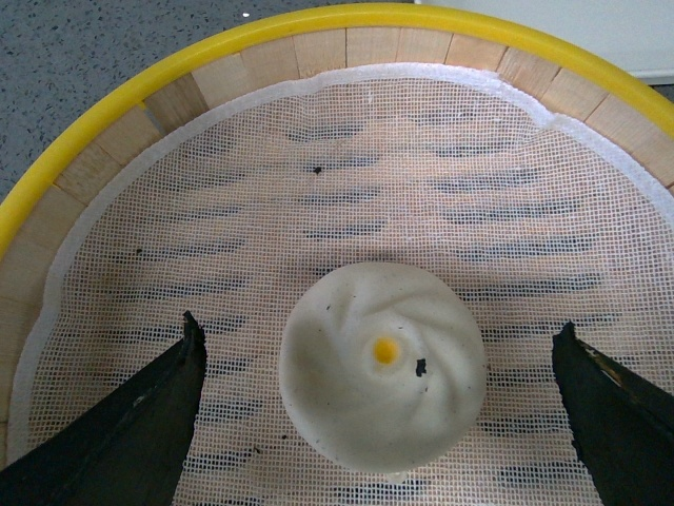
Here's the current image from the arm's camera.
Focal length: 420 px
Which lies at a shorter distance from the camera: pixel (486,270) or pixel (379,488)?
pixel (379,488)
whether pixel (42,83) is farther from the viewer than pixel (297,388)
Yes or no?
yes
How much distance separates the camera from pixel (673,166), in inches?
4.7 inches
From this vantage point, how far off is pixel (221,38), in inches?
5.0 inches
Please determine how far apart pixel (673,166) and pixel (379,488) are. Answer in inches.
4.8 inches
